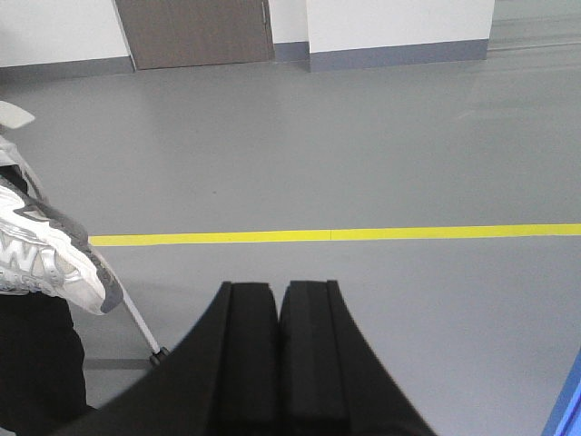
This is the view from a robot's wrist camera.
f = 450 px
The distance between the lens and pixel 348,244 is 1429 mm.
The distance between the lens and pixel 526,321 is 1122 mm.
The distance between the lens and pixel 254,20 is 2790 mm.
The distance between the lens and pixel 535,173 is 1612 mm.
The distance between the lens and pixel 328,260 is 1382 mm.
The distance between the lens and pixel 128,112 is 2540 mm.
